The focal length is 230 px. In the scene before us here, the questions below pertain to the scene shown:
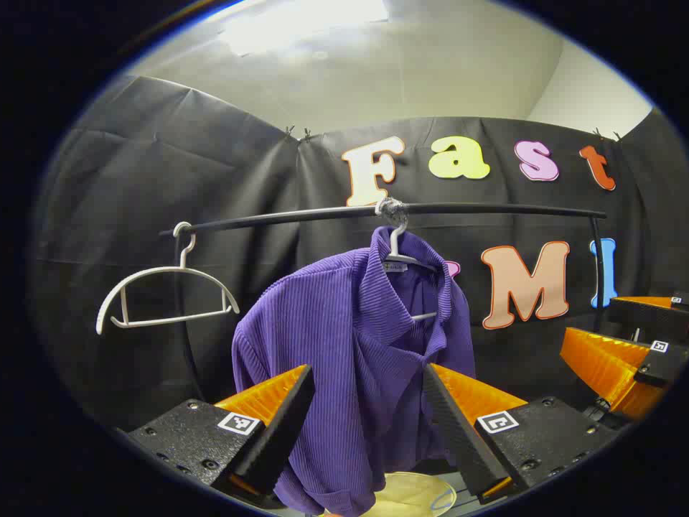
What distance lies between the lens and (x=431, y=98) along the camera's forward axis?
49.72 inches

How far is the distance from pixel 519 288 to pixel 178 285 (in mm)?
783

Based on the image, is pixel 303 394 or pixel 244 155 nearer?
pixel 303 394

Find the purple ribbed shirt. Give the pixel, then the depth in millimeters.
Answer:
[354, 359], 194 millimeters

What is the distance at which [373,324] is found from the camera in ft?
0.69

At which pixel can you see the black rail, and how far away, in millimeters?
(484,208), 280 millimeters

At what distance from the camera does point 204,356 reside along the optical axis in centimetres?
48.7

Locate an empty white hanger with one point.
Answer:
(165, 299)

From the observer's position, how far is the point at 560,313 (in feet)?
1.36

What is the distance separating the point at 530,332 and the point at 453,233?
1.353ft

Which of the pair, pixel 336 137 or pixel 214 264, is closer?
pixel 214 264

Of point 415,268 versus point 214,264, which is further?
point 214,264

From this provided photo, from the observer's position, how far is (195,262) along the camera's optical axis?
1.786 ft

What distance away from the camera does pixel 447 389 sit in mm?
90

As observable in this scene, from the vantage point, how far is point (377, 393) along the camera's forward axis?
0.628 ft

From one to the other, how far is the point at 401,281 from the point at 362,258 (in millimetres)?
87

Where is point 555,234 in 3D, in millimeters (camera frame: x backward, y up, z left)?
(-449, 84, -599)

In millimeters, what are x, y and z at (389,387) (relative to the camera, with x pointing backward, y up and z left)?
(-202, -153, -43)

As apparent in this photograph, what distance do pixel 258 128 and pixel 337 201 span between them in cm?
52.6

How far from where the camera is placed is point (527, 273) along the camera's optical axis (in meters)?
0.47
